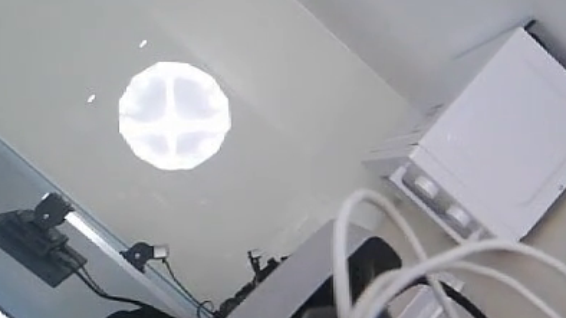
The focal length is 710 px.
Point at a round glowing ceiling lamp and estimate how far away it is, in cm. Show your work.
Pixel: (175, 121)
Edge pixels: (125, 89), (222, 143)
Size in the image = sqrt((222 - 125)^2 + (143 - 89)^2) = 111 px
True size: about 33.2 cm
Depth = focal length * true size / size in the image = 710 * 33.2 / 111 = 212.4 cm
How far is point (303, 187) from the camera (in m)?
2.237
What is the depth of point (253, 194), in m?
2.223
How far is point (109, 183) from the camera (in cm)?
217.7
